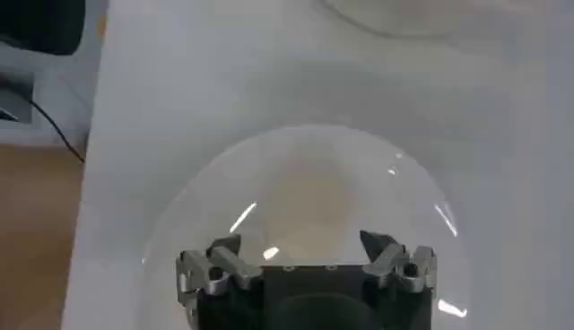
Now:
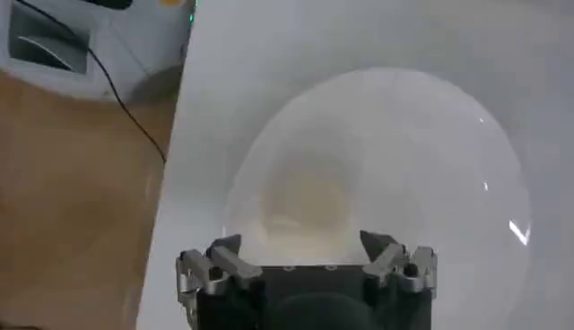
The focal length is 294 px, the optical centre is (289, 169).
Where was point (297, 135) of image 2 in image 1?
[211, 203]
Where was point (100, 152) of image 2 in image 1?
[57, 199]
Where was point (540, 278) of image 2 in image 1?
[487, 316]
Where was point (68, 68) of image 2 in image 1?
[13, 118]
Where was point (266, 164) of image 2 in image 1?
[180, 237]
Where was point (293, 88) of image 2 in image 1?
[208, 151]
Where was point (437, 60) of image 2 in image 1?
[358, 108]
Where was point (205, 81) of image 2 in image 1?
[111, 153]
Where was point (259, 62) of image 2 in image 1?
[169, 128]
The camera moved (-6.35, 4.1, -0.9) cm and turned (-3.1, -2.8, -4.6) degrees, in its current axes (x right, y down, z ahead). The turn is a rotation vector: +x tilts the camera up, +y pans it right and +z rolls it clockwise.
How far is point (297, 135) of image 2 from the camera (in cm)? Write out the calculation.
Same point in image 1: (211, 203)
Lens distortion: small
Corrected for the turn = (211, 203) rotated by (3.1, 2.8, 4.6) degrees = (225, 181)
Disparity in x = 225 - 297 = -72 px
Pixels from centre = 225 - 289 = -64 px
Depth = (focal length × move right - pixels from centre × move ahead) / disparity = (294 × (-6.35) - (-64) × (-0.9)) / (-72) = (-1866.9 - 57.6) / (-72) = -1924.5 / (-72) = 26.7 cm
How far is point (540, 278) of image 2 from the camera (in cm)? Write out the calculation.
Same point in image 1: (487, 316)
Lens distortion: small
Corrected for the turn = (487, 316) rotated by (3.1, 2.8, 4.6) degrees = (491, 317)
Disparity in x = 491 - 540 = -49 px
Pixels from centre = 491 - 289 = 202 px
Depth = (focal length × move right - pixels from centre × move ahead) / disparity = (294 × (-6.35) - 202 × (-0.9)) / (-49) = (-1866.9 - (-181.8)) / (-49) = -1685.1 / (-49) = 34.4 cm
